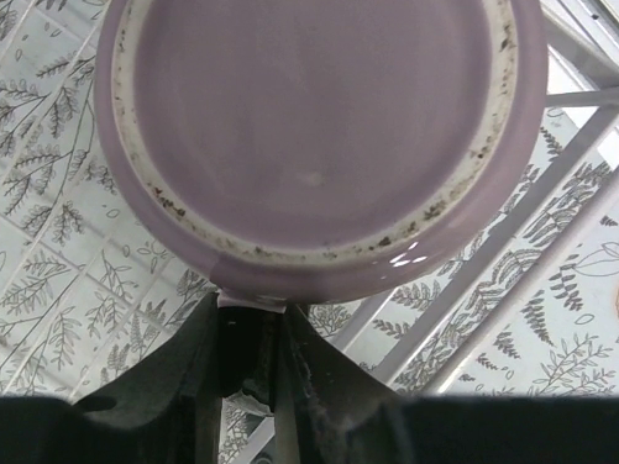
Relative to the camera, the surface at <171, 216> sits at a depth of 13 centimetres.
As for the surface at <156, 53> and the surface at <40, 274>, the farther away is the surface at <40, 274>.
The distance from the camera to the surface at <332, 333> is 28 centimetres.
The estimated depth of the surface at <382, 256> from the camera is 12 centimetres.
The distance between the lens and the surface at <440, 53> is 13 centimetres.
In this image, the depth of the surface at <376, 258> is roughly 12 centimetres.
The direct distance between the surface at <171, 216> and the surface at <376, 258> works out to 5 centimetres.
